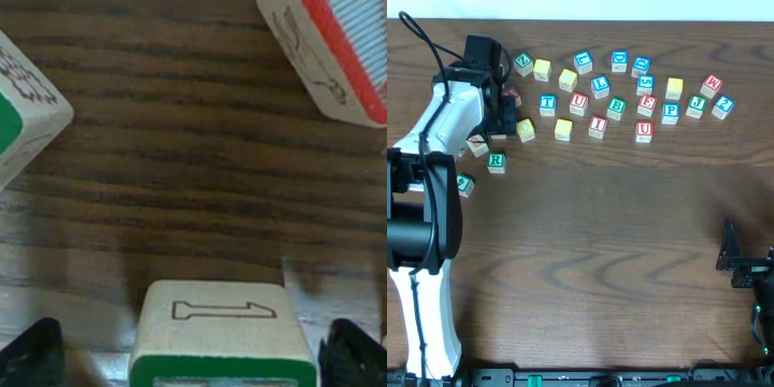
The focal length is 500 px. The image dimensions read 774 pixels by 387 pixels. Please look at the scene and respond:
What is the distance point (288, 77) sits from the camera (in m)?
0.100

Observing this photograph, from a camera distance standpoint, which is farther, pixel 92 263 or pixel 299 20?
pixel 92 263

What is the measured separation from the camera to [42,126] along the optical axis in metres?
0.083

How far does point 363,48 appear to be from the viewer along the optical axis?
70 mm

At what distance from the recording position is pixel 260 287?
0.106 meters

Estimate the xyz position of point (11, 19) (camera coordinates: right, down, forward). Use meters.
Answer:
(-0.036, -0.035, 0.098)

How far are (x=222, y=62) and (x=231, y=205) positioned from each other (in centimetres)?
2.9

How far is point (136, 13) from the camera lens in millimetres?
98

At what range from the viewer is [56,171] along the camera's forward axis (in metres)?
0.104

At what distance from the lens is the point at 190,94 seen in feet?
0.332

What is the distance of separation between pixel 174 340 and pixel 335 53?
0.051 metres

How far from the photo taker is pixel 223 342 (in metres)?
0.083

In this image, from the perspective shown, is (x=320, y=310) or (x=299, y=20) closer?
(x=299, y=20)

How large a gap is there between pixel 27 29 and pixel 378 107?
68 millimetres

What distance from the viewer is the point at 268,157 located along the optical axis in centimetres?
10.4

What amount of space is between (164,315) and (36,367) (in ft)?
0.076

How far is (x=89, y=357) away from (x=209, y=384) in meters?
0.043

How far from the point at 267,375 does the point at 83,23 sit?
0.239 ft

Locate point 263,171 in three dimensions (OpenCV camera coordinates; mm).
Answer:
(14, -5, 104)

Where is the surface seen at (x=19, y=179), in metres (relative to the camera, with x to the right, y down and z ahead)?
(-0.036, -0.003, 0.105)
